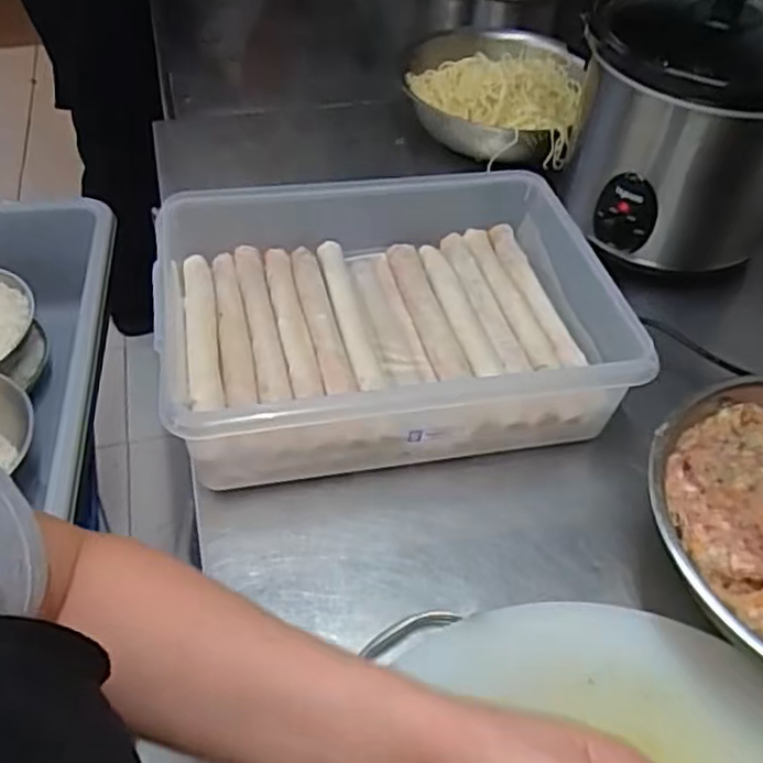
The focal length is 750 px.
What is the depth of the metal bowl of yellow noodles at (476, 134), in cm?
91.1
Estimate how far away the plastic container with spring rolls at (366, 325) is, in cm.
62.9
